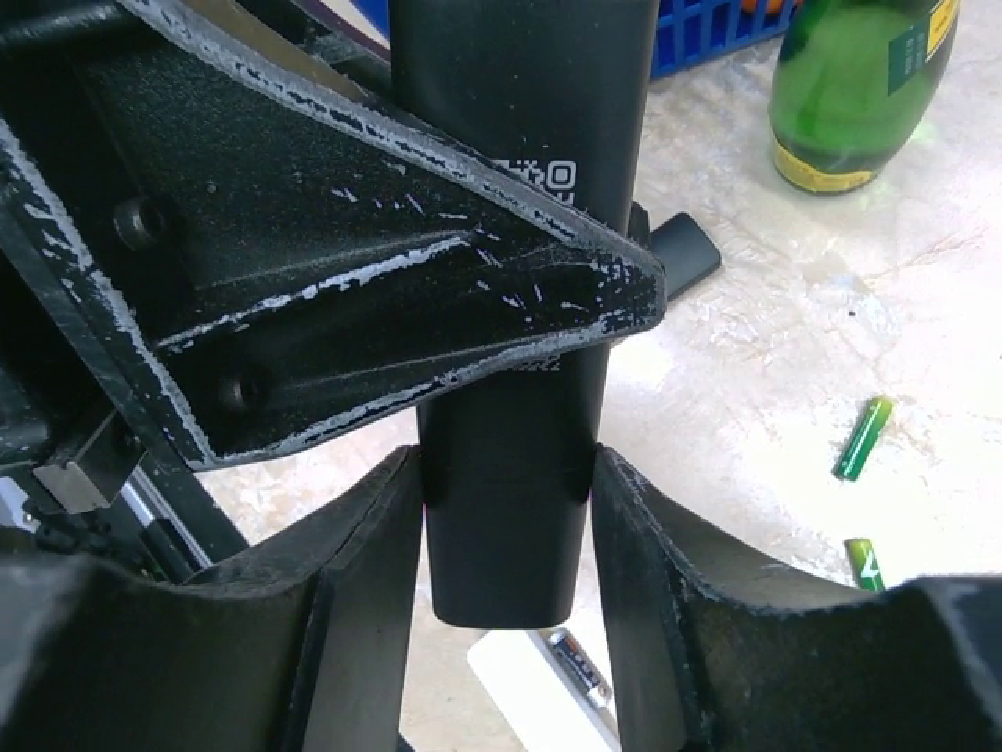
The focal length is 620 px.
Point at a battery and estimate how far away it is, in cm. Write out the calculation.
Pixel: (874, 415)
Opposite edges: (842, 478), (885, 396)
Span in pixels = √((885 - 842)² + (478 - 396)²) = 93 px
Actual span ≈ 4.5 cm
Distance = focal length · actual span / span in pixels = 620 · 4.5 / 93 = 30.0 cm
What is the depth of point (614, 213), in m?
0.103
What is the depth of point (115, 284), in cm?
7.9
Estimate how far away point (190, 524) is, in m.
0.421
